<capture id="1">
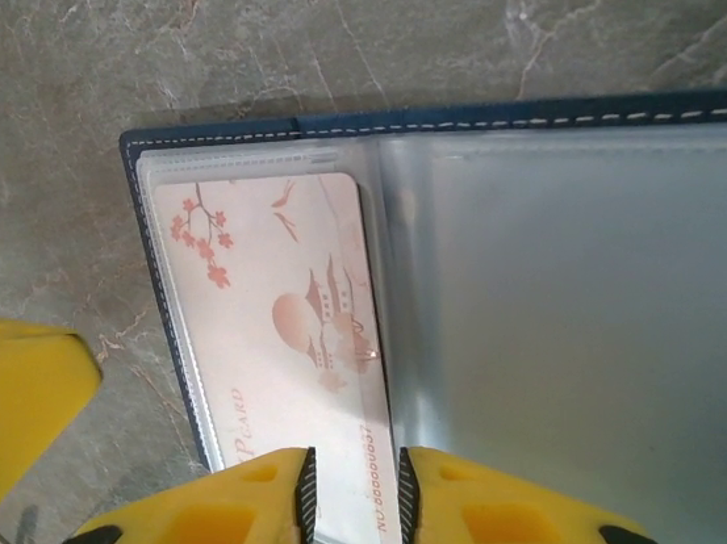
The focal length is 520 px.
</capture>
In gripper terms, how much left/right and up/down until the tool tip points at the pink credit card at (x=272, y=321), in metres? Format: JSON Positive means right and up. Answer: {"right_m": -0.020, "up_m": 0.011}
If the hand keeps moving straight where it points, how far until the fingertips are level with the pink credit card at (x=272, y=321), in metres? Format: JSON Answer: {"value_m": 0.035}
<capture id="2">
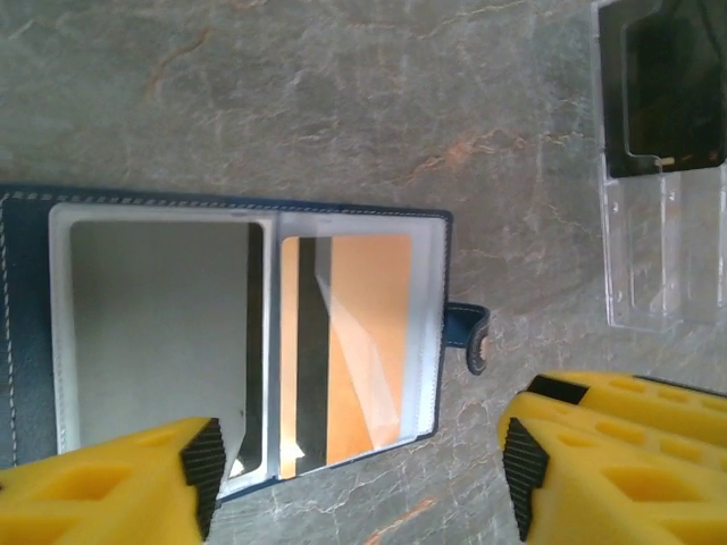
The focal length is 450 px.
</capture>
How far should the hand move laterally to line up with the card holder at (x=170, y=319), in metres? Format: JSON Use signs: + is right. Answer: {"right_m": -0.060}
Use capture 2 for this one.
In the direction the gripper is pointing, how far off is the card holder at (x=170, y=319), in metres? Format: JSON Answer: {"value_m": 0.048}
